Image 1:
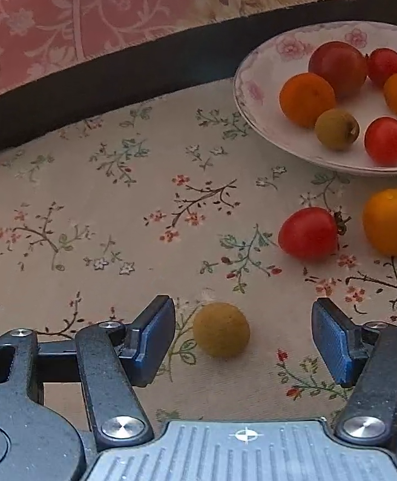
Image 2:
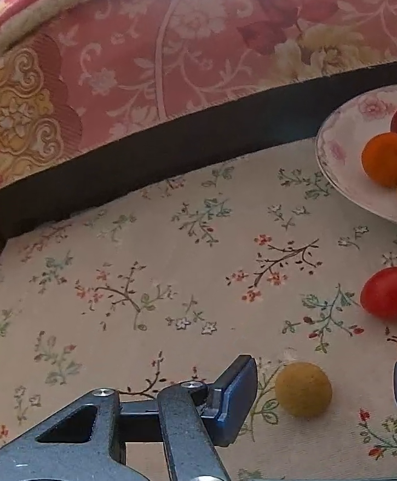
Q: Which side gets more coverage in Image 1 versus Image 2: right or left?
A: right
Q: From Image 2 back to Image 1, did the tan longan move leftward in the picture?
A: yes
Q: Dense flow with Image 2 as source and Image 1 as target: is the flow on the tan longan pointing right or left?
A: left
